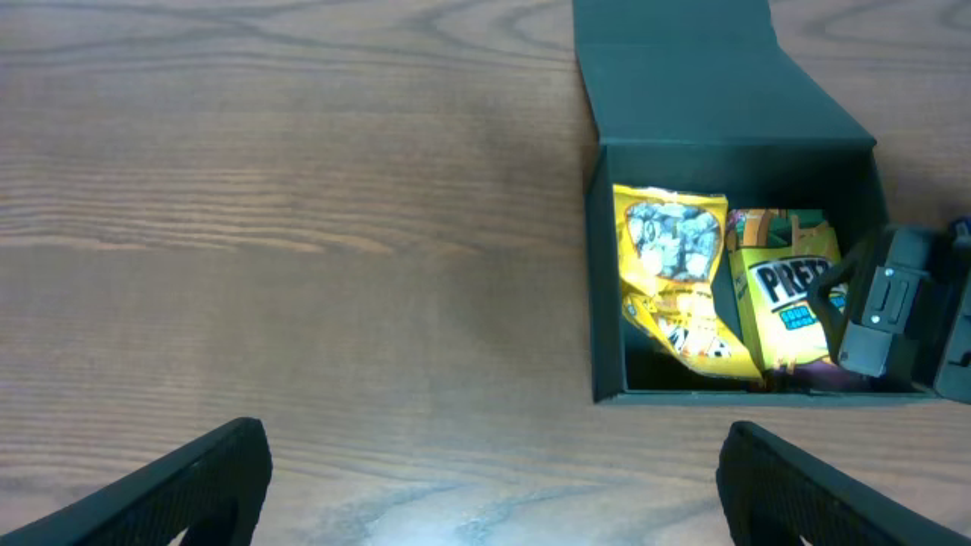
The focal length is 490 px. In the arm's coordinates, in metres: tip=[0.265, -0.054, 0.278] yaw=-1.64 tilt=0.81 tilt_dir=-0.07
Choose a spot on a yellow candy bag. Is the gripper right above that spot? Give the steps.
Yellow candy bag: at (669, 222)
Going straight down, the gripper lands at: (488, 451)
Gap right in the picture ≈ 0.141 m
Gap up in the picture ≈ 0.170 m
Picture right, in the arm's axes = (cos(yaw), sin(yaw)) = (cos(-1.64), sin(-1.64)) = (-0.069, -0.998)
Picture up, in the arm's axes = (-sin(yaw), cos(yaw)) = (0.998, -0.069)
Move = gap right × picture right + gap up × picture up = 0.141 × (-0.069, -0.998) + 0.170 × (0.998, -0.069) = (0.160, -0.152) m
Target = tip + move = (0.265, -0.054) + (0.160, -0.152) = (0.425, -0.206) m
Distance to move = √(0.160² + (-0.152)²) = 0.221 m
Lined up (within 0.02 m)? 0.221 ≥ 0.02, so no
